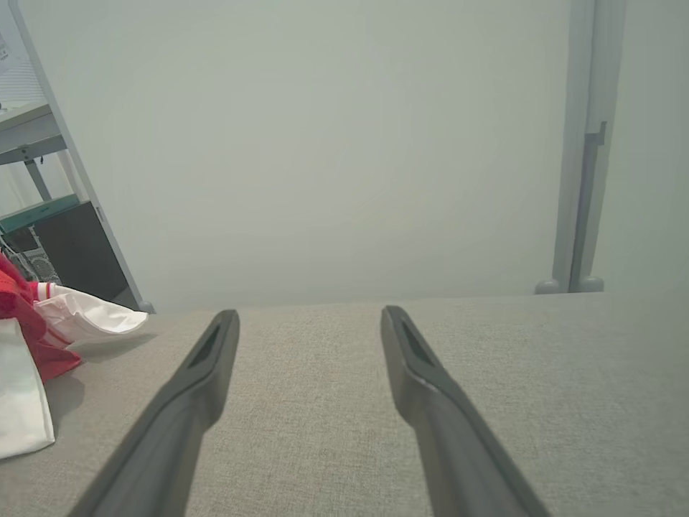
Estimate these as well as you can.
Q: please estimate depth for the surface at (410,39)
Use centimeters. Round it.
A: 59
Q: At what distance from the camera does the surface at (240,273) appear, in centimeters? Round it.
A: 81
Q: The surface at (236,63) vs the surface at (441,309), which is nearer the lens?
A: surface at (441,309)
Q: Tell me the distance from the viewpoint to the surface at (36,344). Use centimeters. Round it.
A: 33
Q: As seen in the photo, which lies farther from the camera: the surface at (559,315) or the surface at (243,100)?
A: surface at (243,100)
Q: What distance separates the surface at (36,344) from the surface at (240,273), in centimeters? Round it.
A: 49
